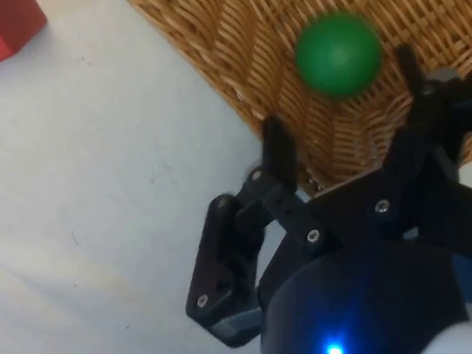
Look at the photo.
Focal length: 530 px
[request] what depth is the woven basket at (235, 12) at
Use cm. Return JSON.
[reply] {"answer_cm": 26.5}
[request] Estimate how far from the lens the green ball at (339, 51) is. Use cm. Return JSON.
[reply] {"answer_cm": 26.9}
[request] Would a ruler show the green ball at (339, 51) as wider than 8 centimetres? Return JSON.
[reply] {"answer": false}
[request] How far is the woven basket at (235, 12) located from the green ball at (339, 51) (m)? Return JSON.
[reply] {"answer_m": 0.056}
